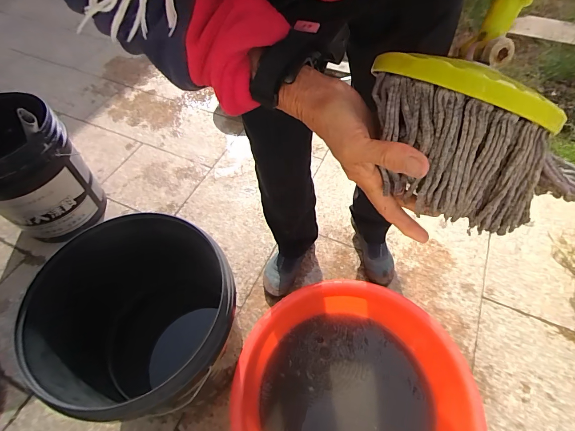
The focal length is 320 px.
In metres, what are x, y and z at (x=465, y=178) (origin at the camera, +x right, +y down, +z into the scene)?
(0.145, -0.030, 0.264)

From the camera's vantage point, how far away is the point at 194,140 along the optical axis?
1286 mm

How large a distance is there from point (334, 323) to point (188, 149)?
2.833 feet

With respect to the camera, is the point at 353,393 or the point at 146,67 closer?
the point at 353,393

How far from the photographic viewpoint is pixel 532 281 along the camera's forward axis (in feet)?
3.026

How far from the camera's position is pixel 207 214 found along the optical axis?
3.519ft

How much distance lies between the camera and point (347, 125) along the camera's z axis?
0.250 meters

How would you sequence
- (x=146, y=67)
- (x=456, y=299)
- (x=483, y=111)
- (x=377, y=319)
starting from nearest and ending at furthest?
(x=483, y=111) < (x=377, y=319) < (x=456, y=299) < (x=146, y=67)

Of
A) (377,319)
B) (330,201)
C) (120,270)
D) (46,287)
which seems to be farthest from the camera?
(330,201)

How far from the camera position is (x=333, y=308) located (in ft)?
2.628

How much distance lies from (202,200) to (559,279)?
43.47 inches

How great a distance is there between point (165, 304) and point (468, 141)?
31.91 inches

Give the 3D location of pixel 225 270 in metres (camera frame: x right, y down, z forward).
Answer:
(-0.102, 0.091, 0.529)

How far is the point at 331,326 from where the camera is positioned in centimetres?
79.9

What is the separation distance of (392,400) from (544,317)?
50.4 cm

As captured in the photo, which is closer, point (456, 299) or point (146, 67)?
point (456, 299)

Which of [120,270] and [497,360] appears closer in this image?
[120,270]

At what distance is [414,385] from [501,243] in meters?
0.570

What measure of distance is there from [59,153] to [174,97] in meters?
0.703

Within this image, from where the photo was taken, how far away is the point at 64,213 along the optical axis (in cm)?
89.9

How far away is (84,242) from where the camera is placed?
564 millimetres

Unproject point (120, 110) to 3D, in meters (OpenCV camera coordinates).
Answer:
(-0.709, -0.447, 1.353)

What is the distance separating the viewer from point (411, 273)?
3.104 ft
